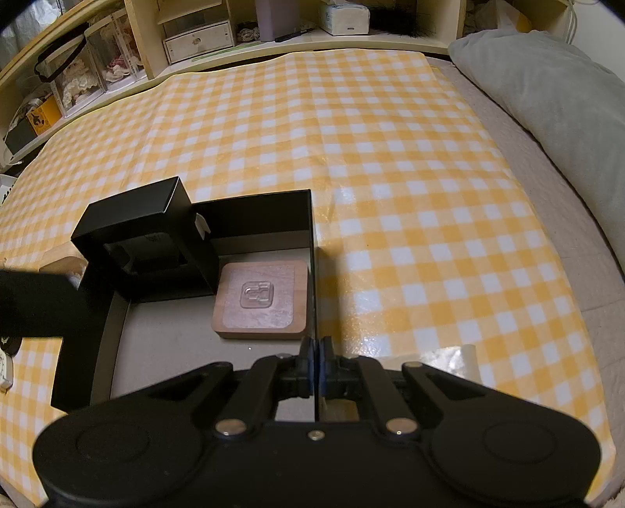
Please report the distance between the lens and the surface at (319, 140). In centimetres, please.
33.1
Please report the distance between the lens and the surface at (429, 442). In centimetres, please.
4.8
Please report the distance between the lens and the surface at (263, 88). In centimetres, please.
41.1
